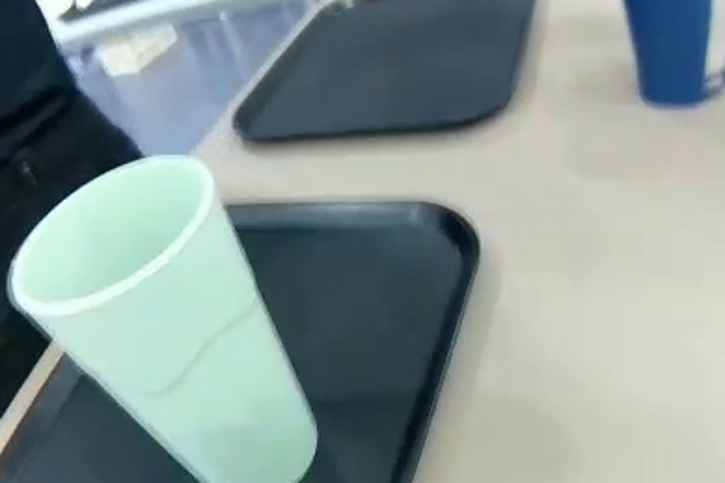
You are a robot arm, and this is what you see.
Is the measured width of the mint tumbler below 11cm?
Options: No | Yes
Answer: Yes
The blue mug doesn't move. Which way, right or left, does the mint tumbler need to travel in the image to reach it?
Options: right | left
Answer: right
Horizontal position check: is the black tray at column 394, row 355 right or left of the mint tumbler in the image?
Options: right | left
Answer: right
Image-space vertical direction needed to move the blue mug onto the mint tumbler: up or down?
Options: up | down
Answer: down
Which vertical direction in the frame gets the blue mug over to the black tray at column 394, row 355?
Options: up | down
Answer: down
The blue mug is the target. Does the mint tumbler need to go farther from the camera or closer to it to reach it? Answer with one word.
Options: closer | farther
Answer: farther
